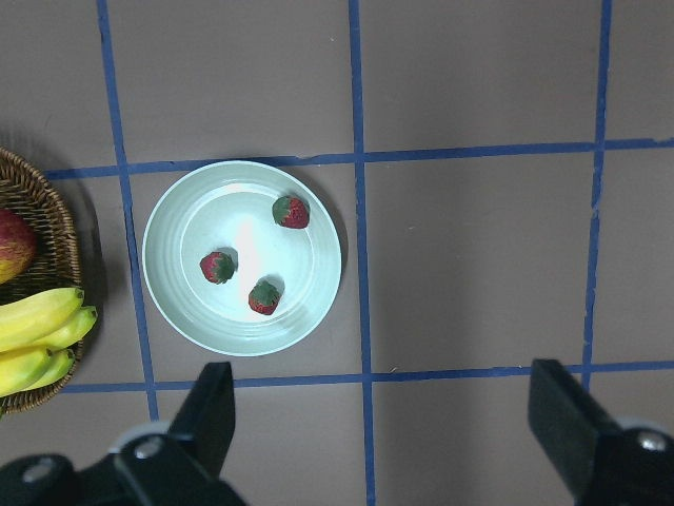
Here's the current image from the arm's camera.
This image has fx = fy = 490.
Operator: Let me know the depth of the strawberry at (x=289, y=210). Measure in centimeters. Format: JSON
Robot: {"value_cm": 46.8}
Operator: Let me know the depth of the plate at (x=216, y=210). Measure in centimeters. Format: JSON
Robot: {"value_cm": 49.6}
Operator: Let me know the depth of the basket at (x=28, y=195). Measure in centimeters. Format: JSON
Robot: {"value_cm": 49.2}
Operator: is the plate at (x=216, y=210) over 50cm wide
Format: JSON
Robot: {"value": false}
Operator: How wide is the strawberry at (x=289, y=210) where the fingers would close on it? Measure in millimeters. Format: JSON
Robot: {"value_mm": 34}
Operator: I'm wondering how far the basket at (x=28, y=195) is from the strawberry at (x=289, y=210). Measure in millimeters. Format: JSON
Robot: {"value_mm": 265}
